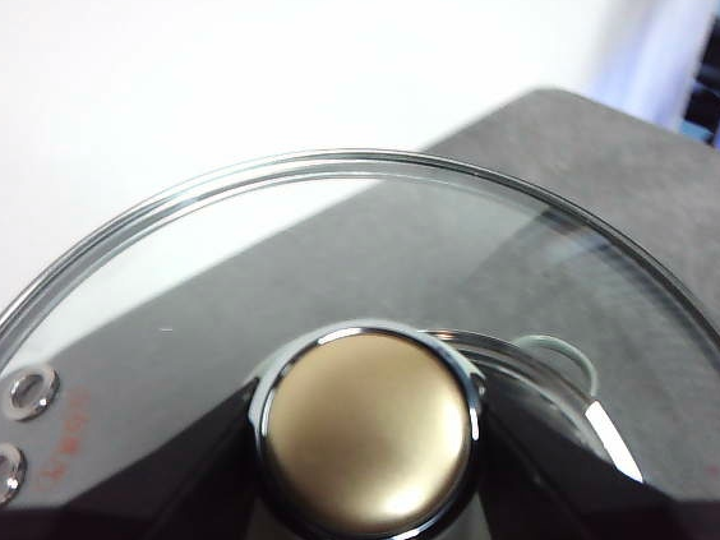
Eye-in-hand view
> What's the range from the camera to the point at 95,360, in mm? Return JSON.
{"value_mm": 617}
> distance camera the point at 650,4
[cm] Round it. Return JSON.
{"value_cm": 114}
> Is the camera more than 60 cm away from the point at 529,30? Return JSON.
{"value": true}
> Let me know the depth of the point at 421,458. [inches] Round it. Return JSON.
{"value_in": 4}
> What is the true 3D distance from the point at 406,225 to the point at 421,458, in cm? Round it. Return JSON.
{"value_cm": 66}
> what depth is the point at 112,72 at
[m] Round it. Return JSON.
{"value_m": 0.52}
